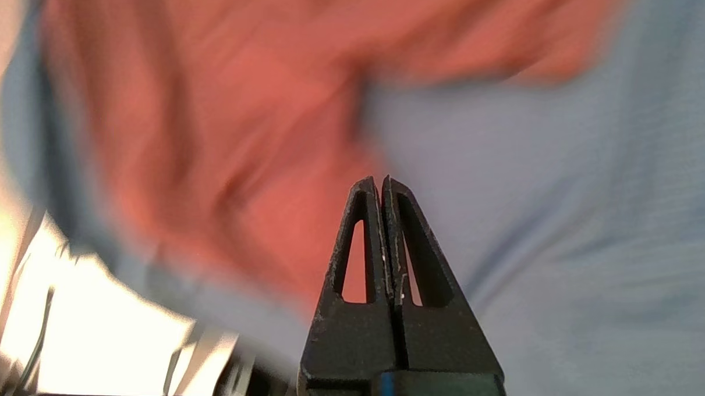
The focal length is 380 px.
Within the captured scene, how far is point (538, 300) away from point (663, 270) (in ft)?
0.228

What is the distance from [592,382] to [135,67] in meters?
0.429

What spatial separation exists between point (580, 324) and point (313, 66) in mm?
256

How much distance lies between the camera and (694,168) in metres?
0.217

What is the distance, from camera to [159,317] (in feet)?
1.132

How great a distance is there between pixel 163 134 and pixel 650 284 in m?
0.373

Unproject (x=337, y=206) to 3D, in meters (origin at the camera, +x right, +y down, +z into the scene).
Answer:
(-0.012, 0.006, 0.287)

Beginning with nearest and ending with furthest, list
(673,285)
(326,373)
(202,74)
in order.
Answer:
1. (326,373)
2. (673,285)
3. (202,74)

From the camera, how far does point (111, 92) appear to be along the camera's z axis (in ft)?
1.139

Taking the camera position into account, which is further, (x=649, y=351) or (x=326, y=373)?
(x=649, y=351)

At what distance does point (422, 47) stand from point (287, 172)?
0.136m

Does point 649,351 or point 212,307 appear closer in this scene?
point 649,351

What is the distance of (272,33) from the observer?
0.300m

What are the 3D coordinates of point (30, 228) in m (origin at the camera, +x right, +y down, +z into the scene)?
(-0.347, 0.033, 0.391)

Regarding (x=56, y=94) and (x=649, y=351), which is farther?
(x=56, y=94)

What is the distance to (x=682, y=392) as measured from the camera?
0.694 ft

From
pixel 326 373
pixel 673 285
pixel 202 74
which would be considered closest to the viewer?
pixel 326 373

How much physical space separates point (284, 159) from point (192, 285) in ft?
0.467

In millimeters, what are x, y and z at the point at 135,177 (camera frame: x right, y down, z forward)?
(-190, -18, 322)

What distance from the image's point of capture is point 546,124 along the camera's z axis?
0.808 feet

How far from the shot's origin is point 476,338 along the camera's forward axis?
75mm

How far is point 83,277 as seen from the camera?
0.379 meters

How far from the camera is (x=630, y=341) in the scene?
0.221m
